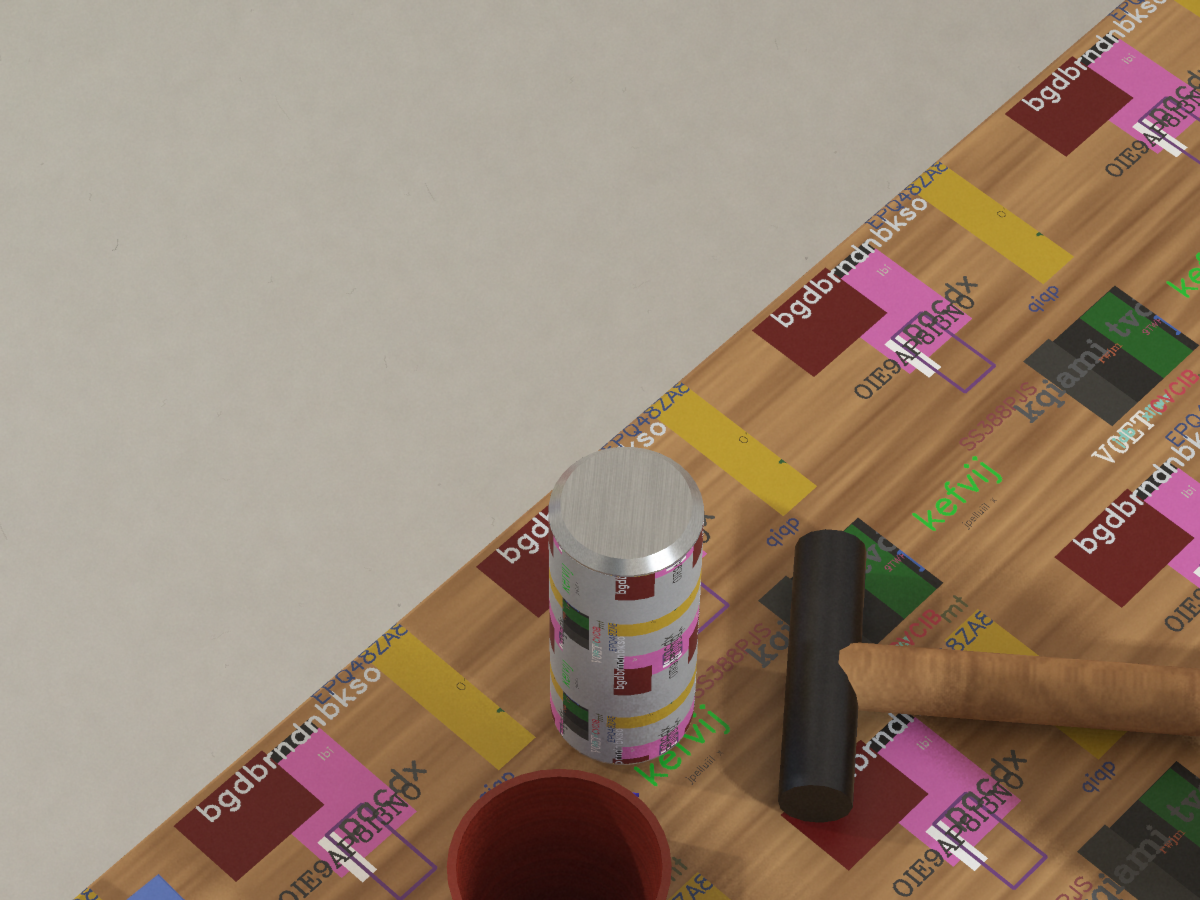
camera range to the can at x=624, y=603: 4.2 feet
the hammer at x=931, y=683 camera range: 4.5 feet
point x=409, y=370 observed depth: 8.3 feet
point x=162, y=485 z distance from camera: 8.1 feet
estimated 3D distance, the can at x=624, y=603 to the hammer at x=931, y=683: 0.5 feet
